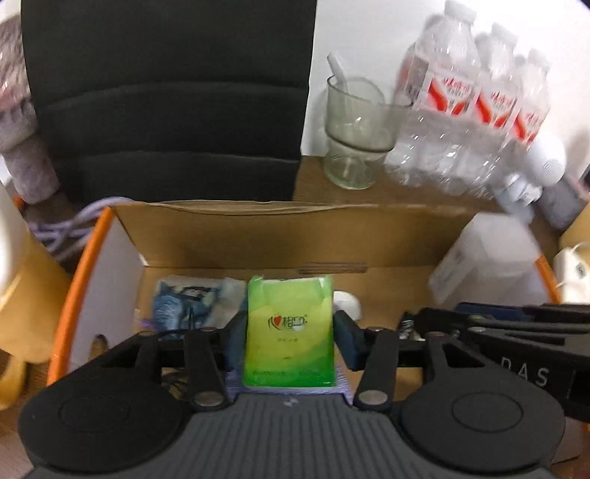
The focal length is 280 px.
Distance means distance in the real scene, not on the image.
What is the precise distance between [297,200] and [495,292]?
20.1 cm

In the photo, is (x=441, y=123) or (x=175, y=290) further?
(x=441, y=123)

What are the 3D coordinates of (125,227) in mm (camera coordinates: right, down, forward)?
(-116, -9, 168)

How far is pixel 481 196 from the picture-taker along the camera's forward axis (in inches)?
12.99

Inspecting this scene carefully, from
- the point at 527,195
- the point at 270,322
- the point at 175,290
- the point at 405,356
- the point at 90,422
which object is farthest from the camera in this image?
the point at 527,195

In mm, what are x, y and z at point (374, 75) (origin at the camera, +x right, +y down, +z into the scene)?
(87, -180, 260)

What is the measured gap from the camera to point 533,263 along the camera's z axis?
0.561ft

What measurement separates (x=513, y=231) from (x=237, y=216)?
201 millimetres

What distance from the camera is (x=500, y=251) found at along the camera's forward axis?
156 millimetres

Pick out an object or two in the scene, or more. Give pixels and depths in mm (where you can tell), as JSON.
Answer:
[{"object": "blue packet", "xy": [184, 301], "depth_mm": 157}, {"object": "green tissue pack", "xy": [289, 334], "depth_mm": 135}, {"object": "yellow mug", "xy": [26, 297]}, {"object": "black paper bag", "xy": [169, 98], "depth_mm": 173}]

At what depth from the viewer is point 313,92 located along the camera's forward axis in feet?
0.878

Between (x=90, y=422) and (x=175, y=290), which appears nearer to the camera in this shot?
(x=90, y=422)

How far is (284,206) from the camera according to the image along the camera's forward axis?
0.174 meters

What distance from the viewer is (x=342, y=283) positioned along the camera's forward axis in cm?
21.4

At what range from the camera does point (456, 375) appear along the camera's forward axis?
61 millimetres

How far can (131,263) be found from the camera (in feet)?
0.580

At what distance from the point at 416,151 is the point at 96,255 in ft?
1.022

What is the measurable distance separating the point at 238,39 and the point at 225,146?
0.281ft
